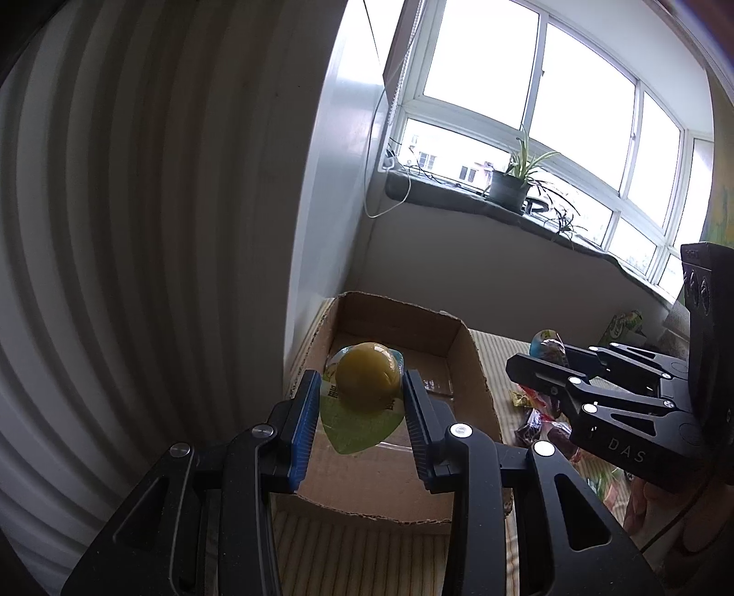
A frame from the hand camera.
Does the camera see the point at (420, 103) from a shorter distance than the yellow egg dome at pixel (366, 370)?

no

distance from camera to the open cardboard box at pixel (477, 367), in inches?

11 in

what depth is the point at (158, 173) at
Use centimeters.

16 cm

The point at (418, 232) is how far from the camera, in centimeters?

80 cm

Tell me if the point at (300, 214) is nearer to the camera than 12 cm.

no

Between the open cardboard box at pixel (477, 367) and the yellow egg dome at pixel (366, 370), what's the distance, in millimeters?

214 mm

